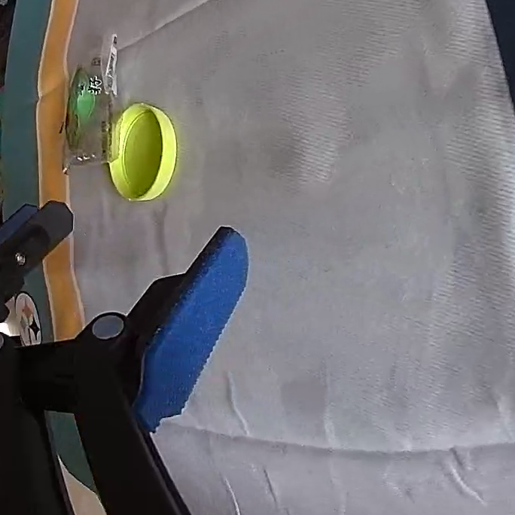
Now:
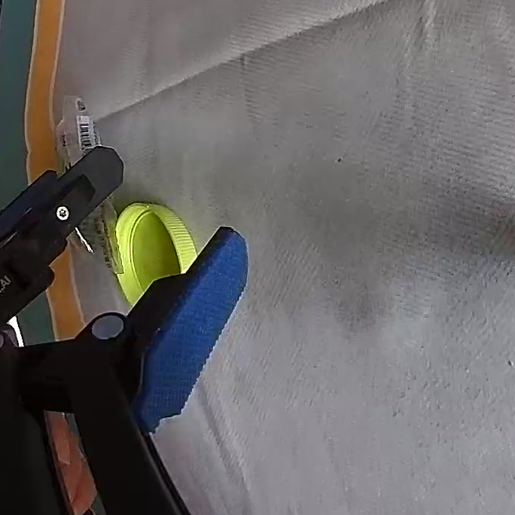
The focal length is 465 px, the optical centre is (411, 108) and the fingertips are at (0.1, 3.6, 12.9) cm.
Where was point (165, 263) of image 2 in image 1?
[152, 149]
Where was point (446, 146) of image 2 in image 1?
[347, 34]
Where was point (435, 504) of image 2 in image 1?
[341, 340]
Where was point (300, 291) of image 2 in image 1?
[244, 150]
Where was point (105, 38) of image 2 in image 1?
out of view
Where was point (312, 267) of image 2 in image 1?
[254, 130]
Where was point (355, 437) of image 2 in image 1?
[279, 274]
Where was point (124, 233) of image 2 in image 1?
[123, 125]
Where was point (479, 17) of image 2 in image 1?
out of view
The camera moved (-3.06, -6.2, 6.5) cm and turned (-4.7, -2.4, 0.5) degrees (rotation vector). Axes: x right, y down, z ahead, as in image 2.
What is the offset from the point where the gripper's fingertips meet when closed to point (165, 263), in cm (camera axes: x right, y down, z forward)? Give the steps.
Same point in image 1: (152, 149)
Lens distortion: too large to triangulate
Depth ≈ 17.9 cm
Right of the camera ≈ -11.0 cm
Down from the camera ≈ 6.9 cm
From the fingertips = (right, down, depth) − fingertips = (-11.0, 6.9, 17.9) − (0.1, 3.6, 12.9) = (-11.1, 3.3, 5.0) cm
Between the fingers? no
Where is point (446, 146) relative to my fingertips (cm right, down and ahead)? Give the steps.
Same point in image 1: (347, 34)
Lens distortion: small
With the camera's turn undone = (347, 34) rotated by (4.7, 2.4, -0.5) degrees = (365, -5)
Parallax in y = -5 − 146 = -151 px
Pixels from centre = -5 − 108 = -113 px
Depth = (focal length × move down − pixels from centre × move ahead) / parallax = (465 × (-6.2) − (-113) × 6.5) / (-151) = (-2883 − (-734.5)) / (-151) = -2148.5 / (-151) = 14.2 cm
Right of the camera = (x − centre x) × depth / focal length = (446 − 411) × 14.2 / 465 = 1.1 cm
Down from the camera = (y − centre y) × depth / focal length = (146 − 108) × 14.2 / 465 = 1.2 cm
From the fingertips = (right, down, depth) − fingertips = (1.1, 1.2, 14.2) − (0.1, 3.6, 12.9) = (1.0, -2.4, 1.3) cm
Between the fingers? no
